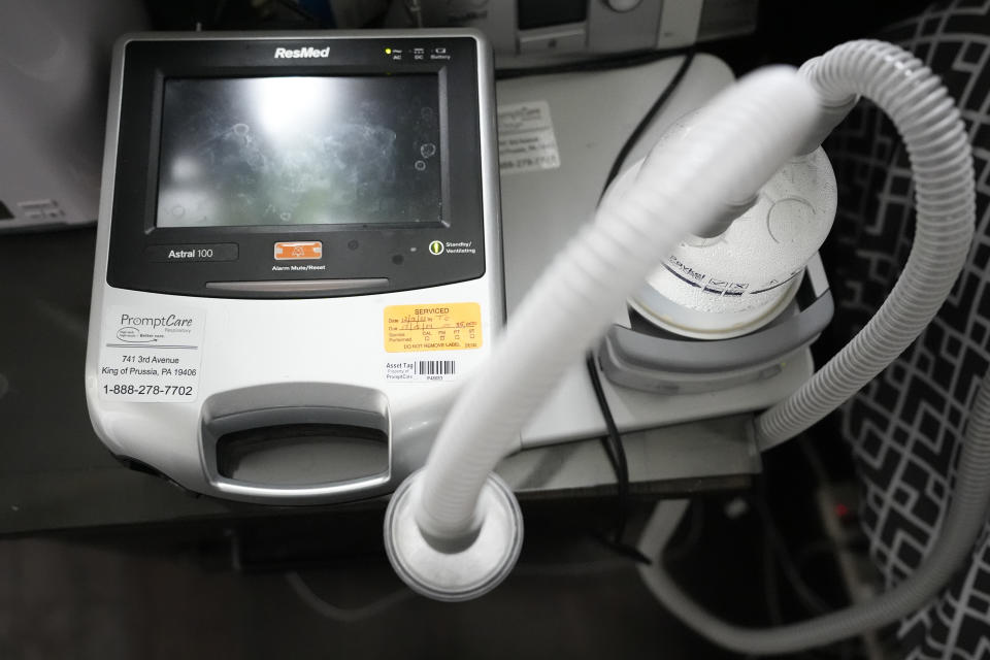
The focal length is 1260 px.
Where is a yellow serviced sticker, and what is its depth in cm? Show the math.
Pixel: (433, 327)
Edges: (385, 330), (481, 324)
Apparent size = √((481 − 385)² + (330 − 324)²) = 96 px
True size ≈ 5.1 cm
Depth = focal length × true size / apparent size = 1260 × 5.1 / 96 = 66.9 cm
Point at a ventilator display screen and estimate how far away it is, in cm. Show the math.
Pixel: (300, 152)
Edges: (160, 156), (438, 147)
Apparent size = √((438 − 160)² + (156 − 147)²) = 278 px
True size ≈ 15.6 cm
Depth = focal length × true size / apparent size = 1260 × 15.6 / 278 = 70.7 cm
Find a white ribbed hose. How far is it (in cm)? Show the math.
Pixel: (605, 282)
Edges: (416, 517), (791, 71)
Apparent size = √((791 − 416)² + (517 − 71)²) = 583 px
True size ≈ 22.5 cm
Depth = focal length × true size / apparent size = 1260 × 22.5 / 583 = 48.6 cm
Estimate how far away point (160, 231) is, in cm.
68.6
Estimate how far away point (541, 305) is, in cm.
48.0
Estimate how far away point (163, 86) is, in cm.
70.5
